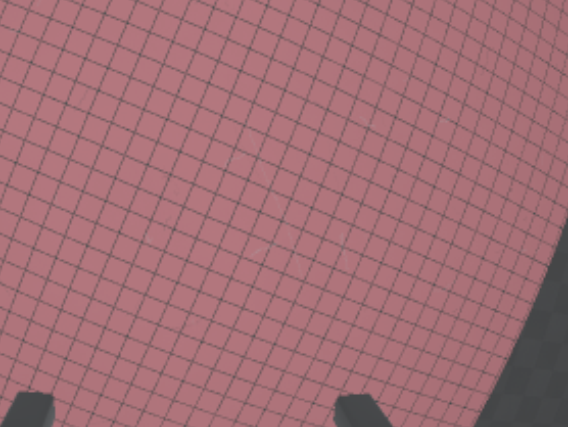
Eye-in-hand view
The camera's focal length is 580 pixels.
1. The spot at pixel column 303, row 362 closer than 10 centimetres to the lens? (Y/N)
N
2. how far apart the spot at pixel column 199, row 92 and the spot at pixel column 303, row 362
I get 111 millimetres.
